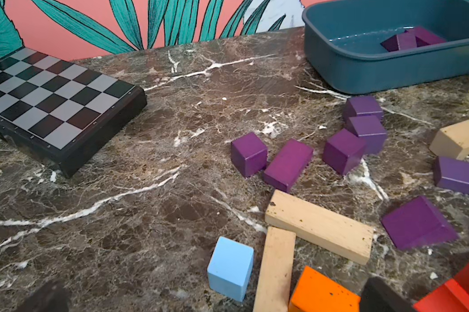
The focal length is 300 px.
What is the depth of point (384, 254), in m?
0.256
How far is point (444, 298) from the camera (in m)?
0.208
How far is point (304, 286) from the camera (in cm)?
21.5
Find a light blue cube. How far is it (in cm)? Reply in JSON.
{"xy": [230, 267], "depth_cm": 22.7}
